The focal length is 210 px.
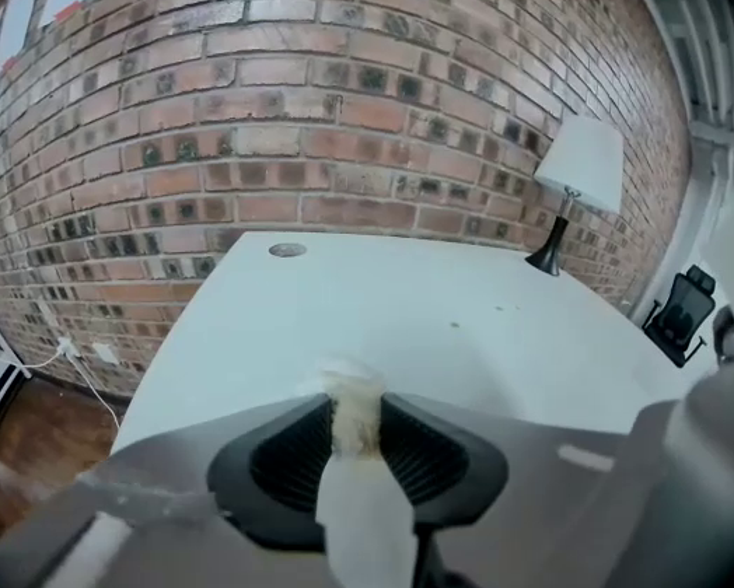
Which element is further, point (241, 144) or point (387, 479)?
point (241, 144)

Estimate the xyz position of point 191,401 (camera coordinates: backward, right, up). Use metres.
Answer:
(-0.103, -0.113, -0.072)

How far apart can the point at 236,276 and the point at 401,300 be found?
0.660 feet

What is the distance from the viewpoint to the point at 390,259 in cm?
33.5

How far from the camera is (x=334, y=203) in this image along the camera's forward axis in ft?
1.24

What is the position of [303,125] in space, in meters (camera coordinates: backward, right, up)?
(-0.288, -0.103, 0.286)

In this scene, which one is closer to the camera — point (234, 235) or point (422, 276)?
point (422, 276)

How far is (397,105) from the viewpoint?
300 millimetres

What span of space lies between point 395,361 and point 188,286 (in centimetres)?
49.0

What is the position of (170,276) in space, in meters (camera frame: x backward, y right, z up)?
(-0.364, -0.443, 0.038)

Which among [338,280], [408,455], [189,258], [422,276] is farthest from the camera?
[189,258]

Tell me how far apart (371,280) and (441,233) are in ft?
0.94

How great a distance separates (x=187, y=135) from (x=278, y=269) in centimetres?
31.1

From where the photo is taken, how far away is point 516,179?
42.8 centimetres

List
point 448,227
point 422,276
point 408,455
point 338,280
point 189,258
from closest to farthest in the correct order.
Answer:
point 408,455
point 338,280
point 422,276
point 189,258
point 448,227

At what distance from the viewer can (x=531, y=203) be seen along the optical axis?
475 mm

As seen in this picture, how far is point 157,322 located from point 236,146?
49.8 centimetres

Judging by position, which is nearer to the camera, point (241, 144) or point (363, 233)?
point (241, 144)

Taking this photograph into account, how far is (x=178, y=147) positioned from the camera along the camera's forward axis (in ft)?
0.80

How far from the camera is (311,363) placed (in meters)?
0.15

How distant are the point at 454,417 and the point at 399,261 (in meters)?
0.28

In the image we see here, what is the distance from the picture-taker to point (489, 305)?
261mm

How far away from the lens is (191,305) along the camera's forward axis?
0.573 ft
